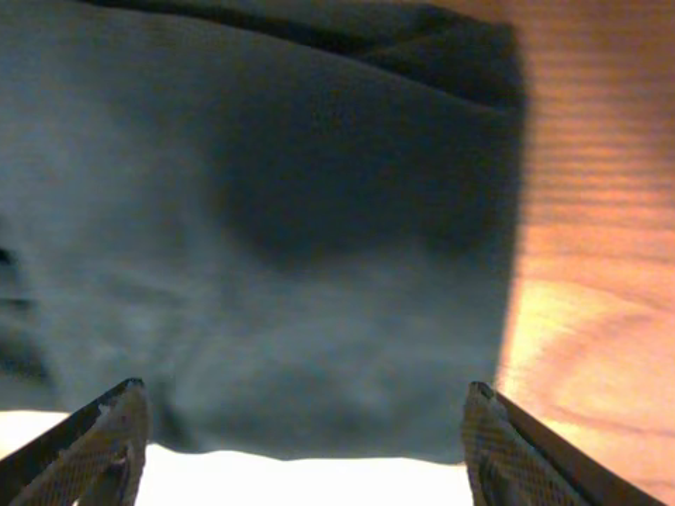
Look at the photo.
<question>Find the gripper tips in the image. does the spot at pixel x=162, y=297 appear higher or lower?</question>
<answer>higher</answer>
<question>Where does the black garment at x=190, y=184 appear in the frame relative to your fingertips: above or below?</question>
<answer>above</answer>
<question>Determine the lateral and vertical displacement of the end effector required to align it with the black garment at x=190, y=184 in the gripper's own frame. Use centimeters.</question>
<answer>3.9 to the left, then 2.8 up</answer>
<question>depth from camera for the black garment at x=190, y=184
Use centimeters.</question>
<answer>15.2</answer>
